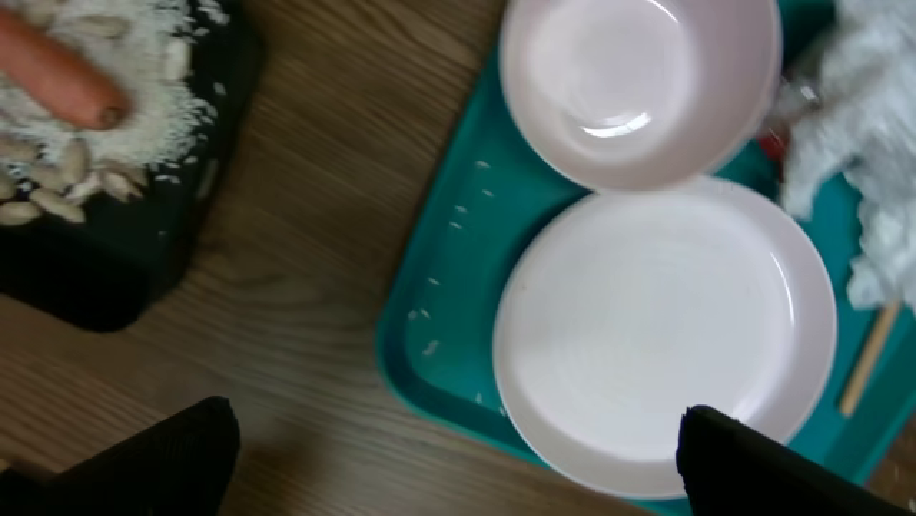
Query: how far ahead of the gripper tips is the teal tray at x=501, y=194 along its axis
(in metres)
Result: Roughly 0.176 m
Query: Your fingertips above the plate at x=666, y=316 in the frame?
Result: Nope
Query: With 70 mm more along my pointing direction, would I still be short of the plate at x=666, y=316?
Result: Yep
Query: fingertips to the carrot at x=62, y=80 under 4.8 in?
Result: Nope
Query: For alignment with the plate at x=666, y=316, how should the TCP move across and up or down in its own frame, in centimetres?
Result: Right: 12.0 cm / down: 7.5 cm
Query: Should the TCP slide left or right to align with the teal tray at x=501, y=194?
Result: Right
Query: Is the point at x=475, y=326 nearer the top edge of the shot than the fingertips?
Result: Yep
